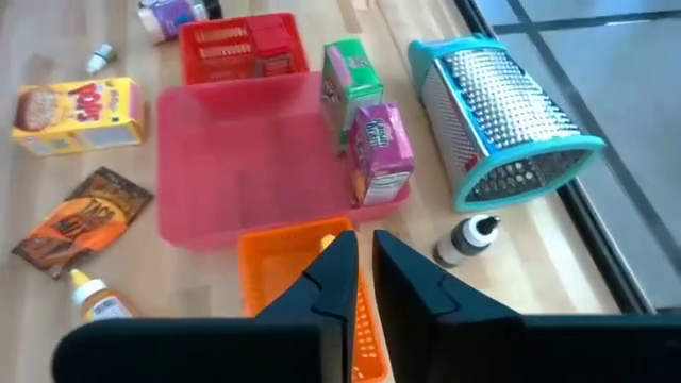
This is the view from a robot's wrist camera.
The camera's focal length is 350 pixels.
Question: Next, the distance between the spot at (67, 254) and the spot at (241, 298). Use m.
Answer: 0.179

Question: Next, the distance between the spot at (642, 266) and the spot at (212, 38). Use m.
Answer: 1.774

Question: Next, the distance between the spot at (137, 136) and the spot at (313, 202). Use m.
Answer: 0.230

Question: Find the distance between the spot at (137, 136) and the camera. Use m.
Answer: 0.421

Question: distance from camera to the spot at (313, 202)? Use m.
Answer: 0.419

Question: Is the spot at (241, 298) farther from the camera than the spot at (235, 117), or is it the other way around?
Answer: spot at (235, 117)

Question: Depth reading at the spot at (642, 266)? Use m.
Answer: 1.402

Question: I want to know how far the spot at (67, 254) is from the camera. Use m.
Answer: 0.347

